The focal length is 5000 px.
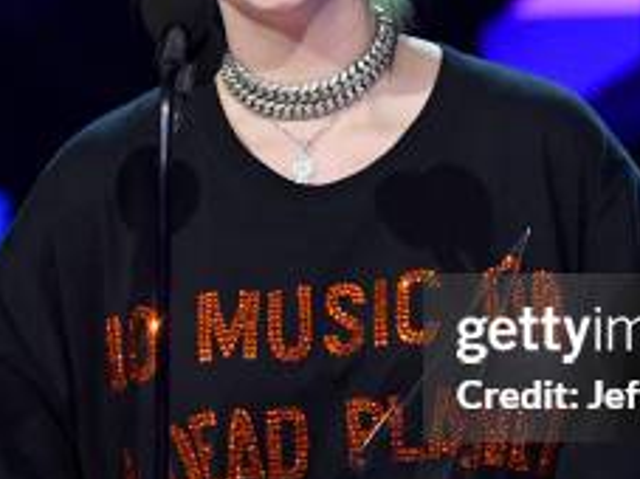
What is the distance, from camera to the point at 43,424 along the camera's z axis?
4790mm

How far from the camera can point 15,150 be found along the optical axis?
311 inches

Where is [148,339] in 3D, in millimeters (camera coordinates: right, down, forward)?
(-163, 95, 4735)

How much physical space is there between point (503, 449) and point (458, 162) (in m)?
0.28

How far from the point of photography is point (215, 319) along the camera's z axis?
15.4 feet

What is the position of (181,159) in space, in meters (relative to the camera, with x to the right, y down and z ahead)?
(-0.13, -0.08, 4.85)

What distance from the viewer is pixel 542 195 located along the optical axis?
15.5 feet

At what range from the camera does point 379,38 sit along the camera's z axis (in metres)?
4.88

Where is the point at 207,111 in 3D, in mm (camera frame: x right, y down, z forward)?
(-110, -126, 4900)

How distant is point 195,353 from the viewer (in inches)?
185

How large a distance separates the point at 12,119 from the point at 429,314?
10.9ft

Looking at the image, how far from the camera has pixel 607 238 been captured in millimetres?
4718

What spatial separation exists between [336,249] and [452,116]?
0.20 m

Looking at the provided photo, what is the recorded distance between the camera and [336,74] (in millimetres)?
4831

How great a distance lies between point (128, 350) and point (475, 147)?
384 millimetres

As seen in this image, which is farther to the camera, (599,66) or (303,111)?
(599,66)

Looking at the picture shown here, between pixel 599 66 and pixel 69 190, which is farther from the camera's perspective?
pixel 599 66

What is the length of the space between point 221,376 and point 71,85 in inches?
128

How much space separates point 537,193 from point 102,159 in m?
0.46

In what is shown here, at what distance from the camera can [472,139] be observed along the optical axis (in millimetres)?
4751
